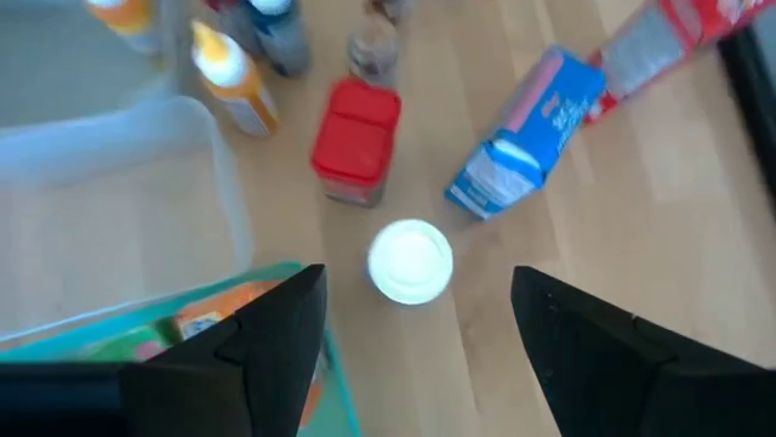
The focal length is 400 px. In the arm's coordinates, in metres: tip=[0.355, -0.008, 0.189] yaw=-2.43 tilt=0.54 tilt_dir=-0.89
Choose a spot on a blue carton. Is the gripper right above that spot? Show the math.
Blue carton: pixel (513, 159)
Going straight down, the gripper lands at: (403, 285)
Error right in the picture ≈ 0.056 m
Error up in the picture ≈ 0.064 m
Picture right, in the arm's axes = (cos(yaw), sin(yaw)) = (cos(-2.43), sin(-2.43)) = (-0.757, -0.653)
Picture up, in the arm's axes = (-sin(yaw), cos(yaw)) = (0.653, -0.757)
Move = error right · picture right + error up · picture up = 0.056 · (-0.757, -0.653) + 0.064 · (0.653, -0.757) = (-0.001, -0.085) m
New position = tip + move = (0.355, -0.008) + (-0.001, -0.085) = (0.354, -0.093) m
Distance to move = √((-0.001)² + (-0.085)²) = 0.085 m
Lined up (within 0.02 m)? 0.085 ≥ 0.02, so no
